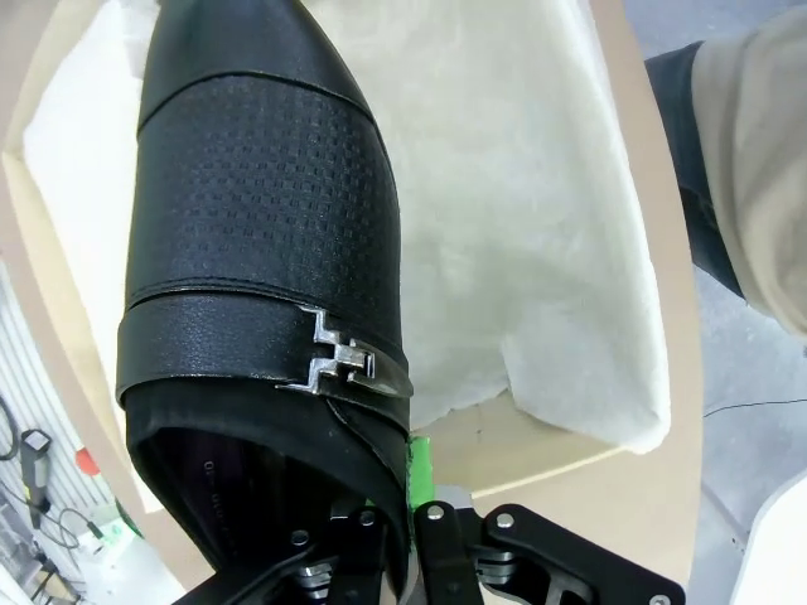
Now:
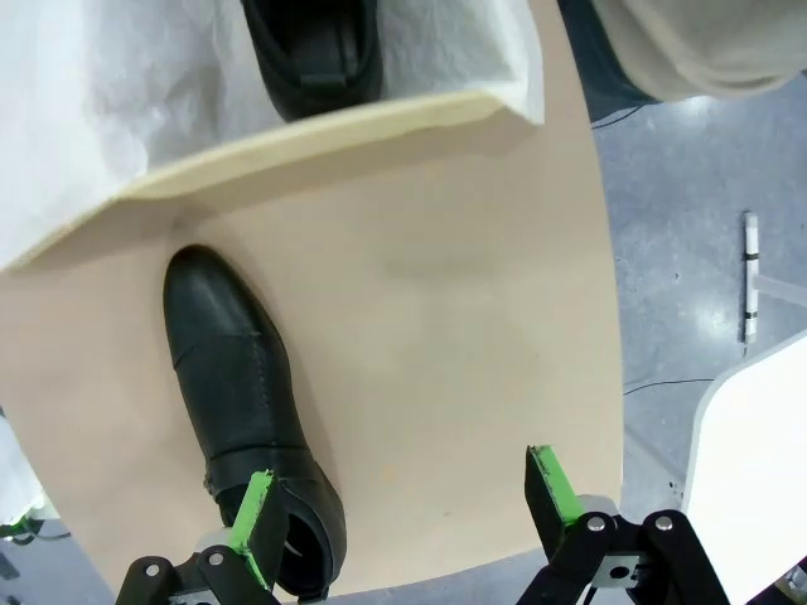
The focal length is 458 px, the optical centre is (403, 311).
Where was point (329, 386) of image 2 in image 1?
hidden
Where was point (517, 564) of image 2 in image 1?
hidden
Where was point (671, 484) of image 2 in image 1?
[733, 540]
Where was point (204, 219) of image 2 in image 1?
hidden
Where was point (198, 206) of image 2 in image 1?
hidden
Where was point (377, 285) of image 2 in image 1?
hidden
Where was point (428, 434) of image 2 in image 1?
hidden
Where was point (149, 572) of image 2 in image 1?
on the gripper
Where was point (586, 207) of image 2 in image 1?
[686, 402]
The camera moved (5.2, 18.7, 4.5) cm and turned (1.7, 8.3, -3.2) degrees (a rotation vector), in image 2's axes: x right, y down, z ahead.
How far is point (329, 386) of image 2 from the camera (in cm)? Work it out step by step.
Match in image 1: hidden, so can't triangulate
Estimated depth ≈ 35.1 cm
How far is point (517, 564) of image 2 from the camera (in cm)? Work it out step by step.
Match in image 1: hidden, so can't triangulate
Estimated depth ≈ 153.4 cm
